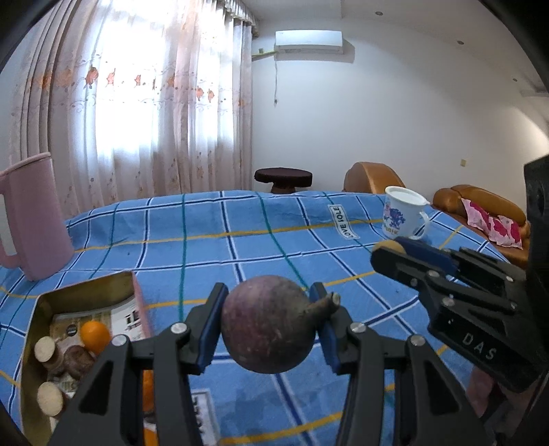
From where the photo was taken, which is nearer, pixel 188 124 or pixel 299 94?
pixel 188 124

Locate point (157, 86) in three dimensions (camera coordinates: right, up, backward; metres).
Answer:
(-0.722, 0.961, -0.964)

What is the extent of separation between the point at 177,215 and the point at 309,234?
25.1cm

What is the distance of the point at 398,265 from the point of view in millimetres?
114

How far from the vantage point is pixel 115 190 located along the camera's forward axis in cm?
91.6

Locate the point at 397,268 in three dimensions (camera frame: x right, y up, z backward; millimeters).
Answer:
(80, -21, -112)

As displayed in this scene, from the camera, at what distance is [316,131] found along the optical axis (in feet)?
7.290

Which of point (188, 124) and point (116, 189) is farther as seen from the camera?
point (188, 124)

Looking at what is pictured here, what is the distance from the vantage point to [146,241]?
334mm

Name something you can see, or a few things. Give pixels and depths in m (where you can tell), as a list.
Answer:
- brown sofa (483, 202)
- gold tin box (85, 292)
- blue checked tablecloth (240, 240): 0.360 m
- round purple fruit (268, 325): 0.079 m
- pink jug (31, 219)
- dark stool (282, 178): 2.011 m

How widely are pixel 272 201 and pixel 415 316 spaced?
12.58 inches

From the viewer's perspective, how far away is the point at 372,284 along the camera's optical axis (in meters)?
0.256

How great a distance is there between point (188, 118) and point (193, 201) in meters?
1.288

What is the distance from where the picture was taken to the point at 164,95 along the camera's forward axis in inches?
40.04

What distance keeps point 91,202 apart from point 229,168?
1.476m

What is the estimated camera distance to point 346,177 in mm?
1990

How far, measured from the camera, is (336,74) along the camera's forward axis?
72.19 inches

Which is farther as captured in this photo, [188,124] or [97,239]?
[188,124]
